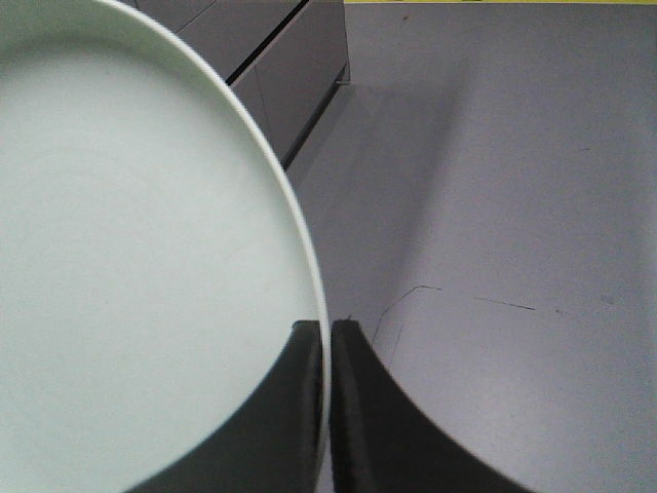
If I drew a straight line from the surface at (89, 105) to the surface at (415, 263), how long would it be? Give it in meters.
1.30m.
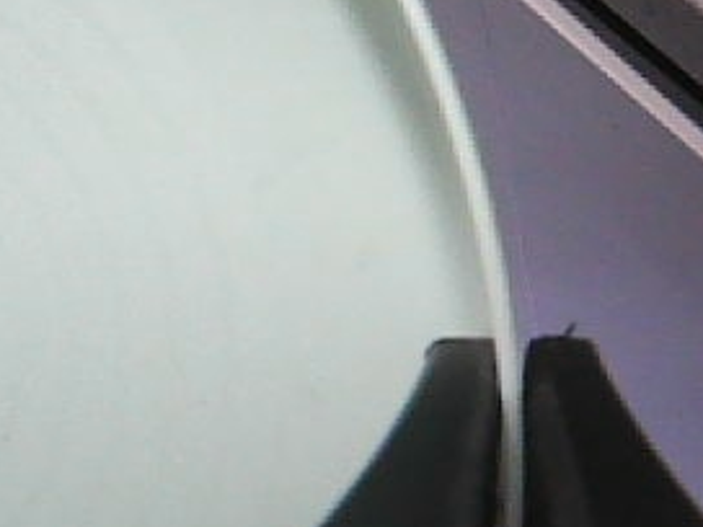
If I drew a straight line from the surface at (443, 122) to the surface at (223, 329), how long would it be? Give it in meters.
0.04m.
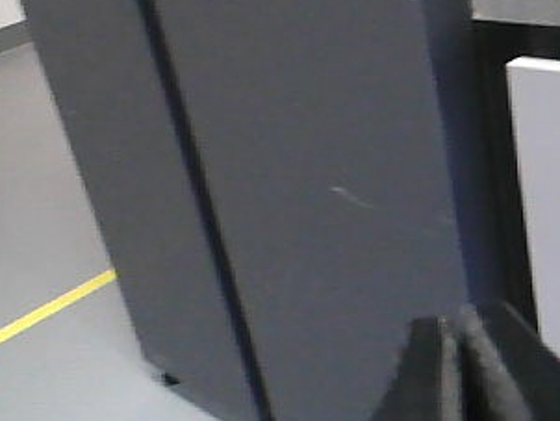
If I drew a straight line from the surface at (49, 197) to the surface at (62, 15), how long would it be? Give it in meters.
1.40m.
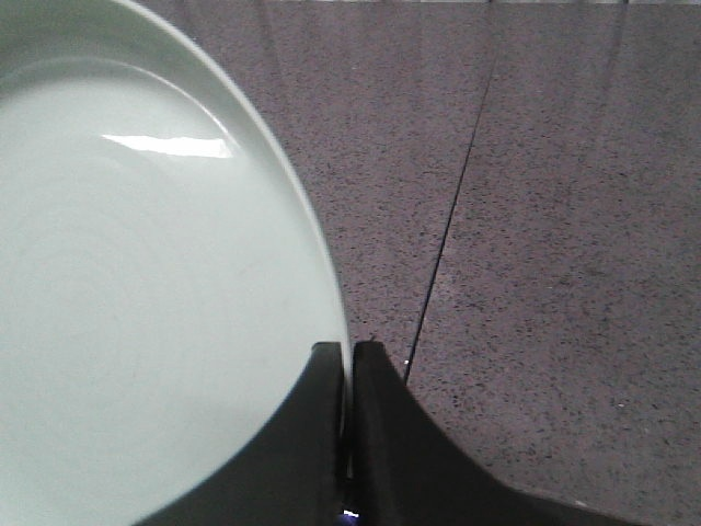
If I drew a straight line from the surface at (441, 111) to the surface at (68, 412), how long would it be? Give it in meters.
0.45m.
